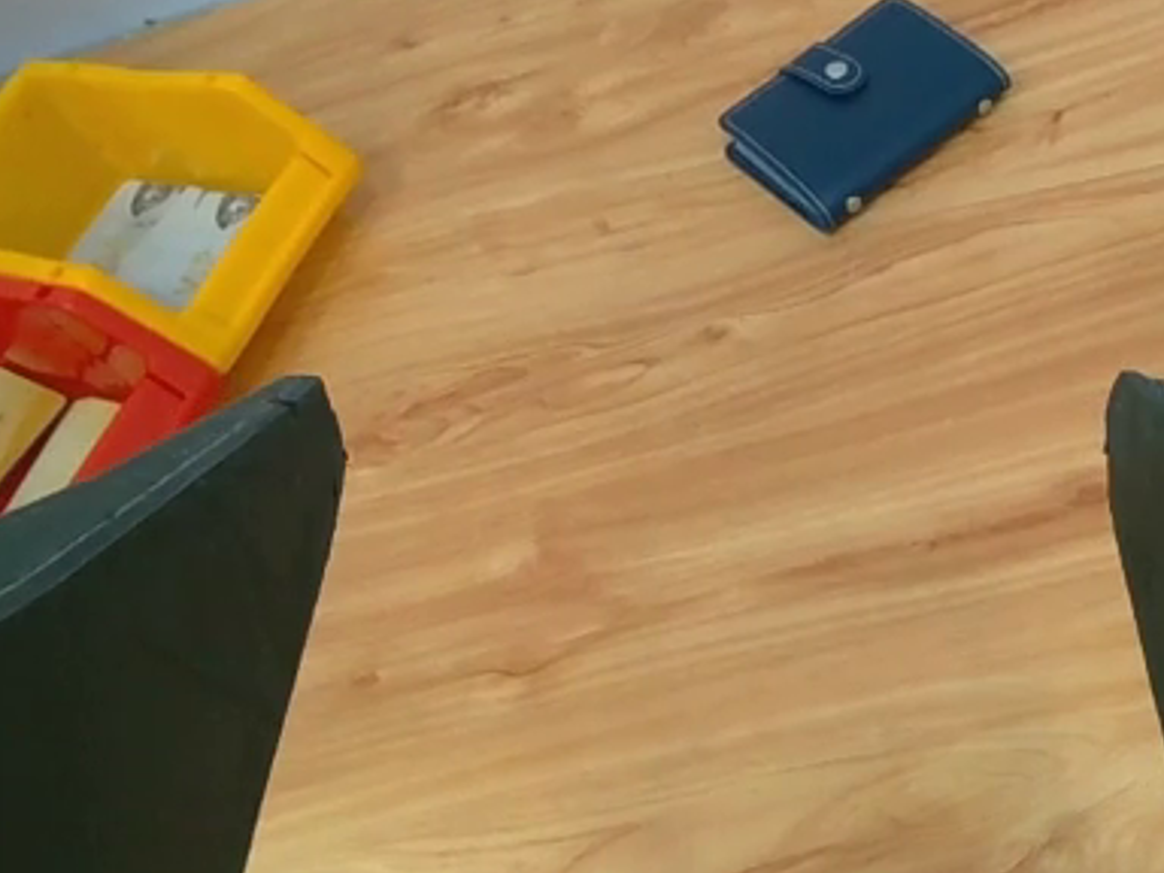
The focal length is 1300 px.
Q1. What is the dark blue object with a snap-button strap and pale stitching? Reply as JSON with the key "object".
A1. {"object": "wallet or card holder"}

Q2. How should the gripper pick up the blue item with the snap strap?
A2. Gently, gripping across its narrower sides.

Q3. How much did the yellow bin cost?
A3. The photo doesn't show what the yellow bin cost, so I can't tell.

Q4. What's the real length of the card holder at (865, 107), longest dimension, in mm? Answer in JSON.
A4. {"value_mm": 111}

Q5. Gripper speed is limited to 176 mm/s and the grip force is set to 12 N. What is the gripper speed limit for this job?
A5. 176 mm/s

